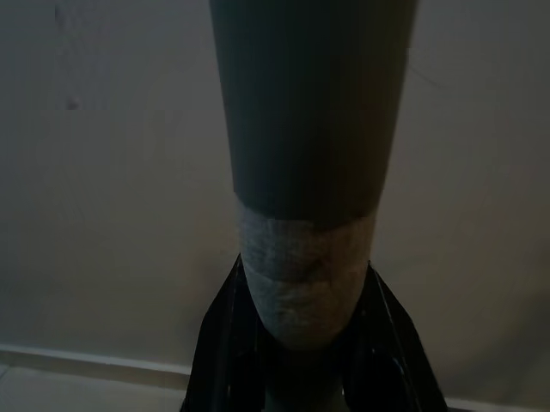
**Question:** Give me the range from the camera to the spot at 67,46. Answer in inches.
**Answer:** 14

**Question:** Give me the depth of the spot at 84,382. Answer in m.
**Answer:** 0.84

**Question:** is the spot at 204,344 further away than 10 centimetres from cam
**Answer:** No.

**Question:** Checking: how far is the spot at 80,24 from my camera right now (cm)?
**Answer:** 33

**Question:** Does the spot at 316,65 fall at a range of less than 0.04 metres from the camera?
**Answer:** No.

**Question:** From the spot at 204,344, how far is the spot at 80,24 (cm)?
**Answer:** 38

